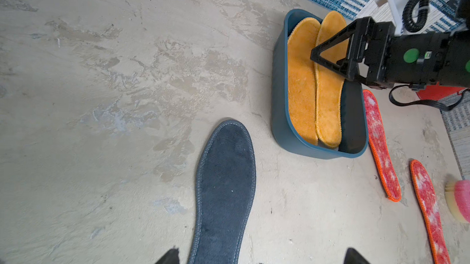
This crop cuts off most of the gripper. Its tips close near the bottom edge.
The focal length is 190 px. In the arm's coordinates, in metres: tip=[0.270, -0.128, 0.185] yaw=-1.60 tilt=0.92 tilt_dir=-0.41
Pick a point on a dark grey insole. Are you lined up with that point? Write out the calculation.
Dark grey insole: pixel (223, 189)
Where the gripper would land if lowered vertically: (204, 237)
Offset right in the picture: about 0.017 m
Offset up in the picture: about 0.056 m
Picture right, in the arm's axes = (cos(yaw), sin(yaw)) = (cos(-1.60), sin(-1.60)) = (-0.029, -1.000)
Picture up, in the arm's axes = (-sin(yaw), cos(yaw)) = (1.000, -0.029)
Move = offset right * picture right + offset up * picture up = 0.017 * (-0.029, -1.000) + 0.056 * (1.000, -0.029) = (0.056, -0.019) m
Target = tip + move = (0.270, -0.128) + (0.056, -0.019) = (0.326, -0.147) m
Distance to move = sqrt(0.056^2 + (-0.019)^2) = 0.059 m
Lined up (within 0.02 m)? 0.059 >= 0.02, so no
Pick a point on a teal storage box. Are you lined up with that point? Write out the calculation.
Teal storage box: pixel (279, 122)
Where the gripper would land if lowered vertically: (204, 237)
Offset right in the picture: about 0.088 m
Offset up in the picture: about 0.147 m
Picture right, in the arm's axes = (cos(yaw), sin(yaw)) = (cos(-1.60), sin(-1.60)) = (-0.029, -1.000)
Picture up, in the arm's axes = (-sin(yaw), cos(yaw)) = (1.000, -0.029)
Move = offset right * picture right + offset up * picture up = 0.088 * (-0.029, -1.000) + 0.147 * (1.000, -0.029) = (0.144, -0.092) m
Target = tip + move = (0.270, -0.128) + (0.144, -0.092) = (0.414, -0.220) m
Distance to move = sqrt(0.144^2 + (-0.092)^2) = 0.171 m
Lined up (within 0.02 m)? 0.171 >= 0.02, so no
